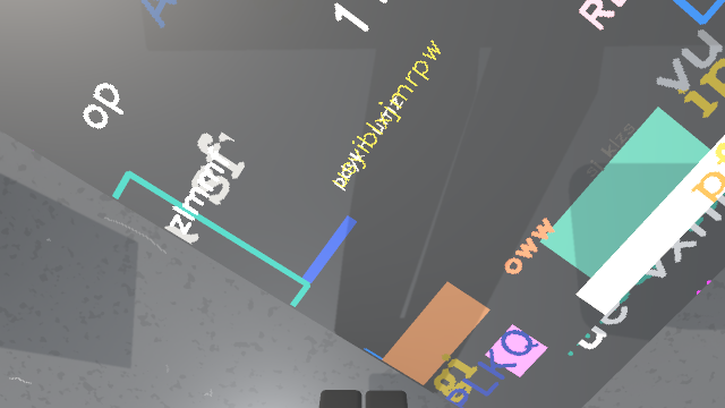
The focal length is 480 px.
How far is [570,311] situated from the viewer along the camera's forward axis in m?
0.106

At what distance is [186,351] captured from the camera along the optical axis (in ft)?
0.437

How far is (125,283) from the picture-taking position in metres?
0.127

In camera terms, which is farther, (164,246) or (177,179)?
(164,246)

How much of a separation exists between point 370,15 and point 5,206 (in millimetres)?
104

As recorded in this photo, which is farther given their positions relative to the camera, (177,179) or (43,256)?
(43,256)

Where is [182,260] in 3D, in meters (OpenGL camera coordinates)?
(-0.047, -0.015, -0.125)

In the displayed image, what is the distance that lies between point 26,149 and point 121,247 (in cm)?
3.2

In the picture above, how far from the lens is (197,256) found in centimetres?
12.5

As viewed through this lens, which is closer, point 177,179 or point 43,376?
point 177,179

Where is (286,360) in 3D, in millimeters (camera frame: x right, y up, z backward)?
(-21, -44, -134)

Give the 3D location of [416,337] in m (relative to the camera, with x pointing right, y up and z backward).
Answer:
(0.012, -0.030, -0.108)

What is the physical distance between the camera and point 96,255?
4.90 inches

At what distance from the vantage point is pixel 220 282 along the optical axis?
12.7 centimetres

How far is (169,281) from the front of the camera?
0.416ft

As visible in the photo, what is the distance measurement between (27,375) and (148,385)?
34 mm

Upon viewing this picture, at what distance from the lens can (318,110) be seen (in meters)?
0.093

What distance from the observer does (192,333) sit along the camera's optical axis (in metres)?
0.131

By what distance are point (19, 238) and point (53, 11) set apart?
0.065 m

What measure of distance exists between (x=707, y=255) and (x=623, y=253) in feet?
0.059

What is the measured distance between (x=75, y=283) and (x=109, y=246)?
1.5 centimetres
